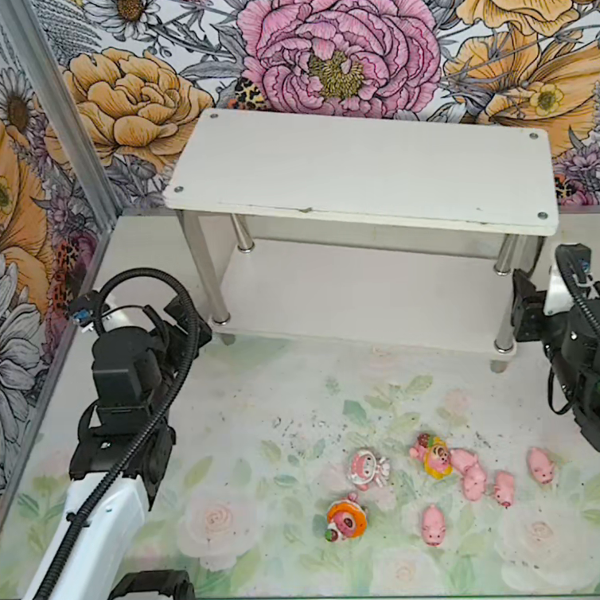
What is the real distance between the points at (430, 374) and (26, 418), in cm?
65.6
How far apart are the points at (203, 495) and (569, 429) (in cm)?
56.2
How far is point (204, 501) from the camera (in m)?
0.863
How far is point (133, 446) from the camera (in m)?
0.550
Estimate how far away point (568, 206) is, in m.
1.278
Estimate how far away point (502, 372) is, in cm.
100.3
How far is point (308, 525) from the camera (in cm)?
84.0
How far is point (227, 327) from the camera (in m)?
0.981
